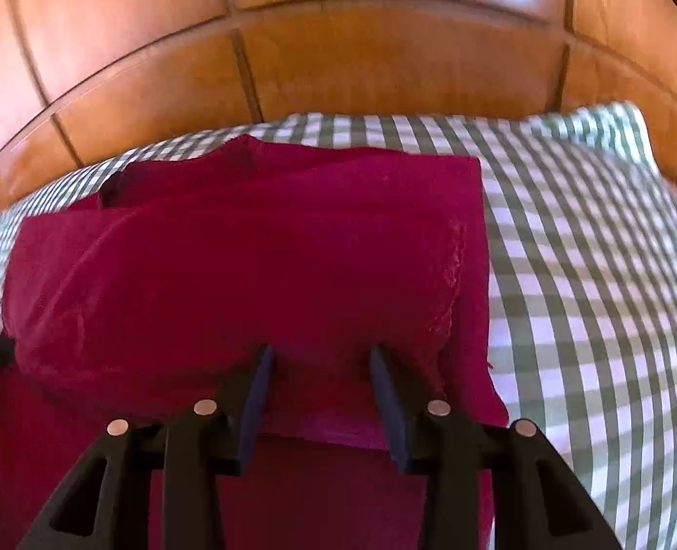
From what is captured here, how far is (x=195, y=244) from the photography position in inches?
5.33

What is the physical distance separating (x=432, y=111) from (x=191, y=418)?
367mm

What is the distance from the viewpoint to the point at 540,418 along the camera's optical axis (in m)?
0.103

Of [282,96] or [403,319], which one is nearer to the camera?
[403,319]

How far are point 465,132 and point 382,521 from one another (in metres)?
0.295

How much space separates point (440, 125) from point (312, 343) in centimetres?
24.9

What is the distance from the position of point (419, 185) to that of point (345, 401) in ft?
0.381

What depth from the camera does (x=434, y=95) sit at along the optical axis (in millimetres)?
291

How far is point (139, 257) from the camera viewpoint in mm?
133

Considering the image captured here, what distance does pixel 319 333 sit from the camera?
0.114 m

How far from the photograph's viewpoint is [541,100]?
262mm

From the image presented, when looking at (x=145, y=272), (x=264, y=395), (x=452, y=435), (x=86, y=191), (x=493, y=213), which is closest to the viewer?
(x=452, y=435)

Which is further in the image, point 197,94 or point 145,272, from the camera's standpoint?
point 197,94

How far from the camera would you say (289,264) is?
128 mm

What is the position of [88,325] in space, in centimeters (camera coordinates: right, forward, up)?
(-13.1, 11.6, -2.7)

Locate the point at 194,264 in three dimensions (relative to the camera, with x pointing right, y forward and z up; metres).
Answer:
(-0.067, 0.130, 0.005)

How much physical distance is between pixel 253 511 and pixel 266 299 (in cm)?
8.7

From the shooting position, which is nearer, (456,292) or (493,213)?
(456,292)

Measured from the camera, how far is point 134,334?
0.114 m

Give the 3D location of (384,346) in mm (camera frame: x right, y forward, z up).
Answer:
(17, 108, -26)

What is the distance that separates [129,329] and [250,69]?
1.014ft

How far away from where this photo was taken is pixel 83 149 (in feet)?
1.113

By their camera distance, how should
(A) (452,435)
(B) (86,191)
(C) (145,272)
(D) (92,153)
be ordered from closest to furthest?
1. (A) (452,435)
2. (C) (145,272)
3. (B) (86,191)
4. (D) (92,153)
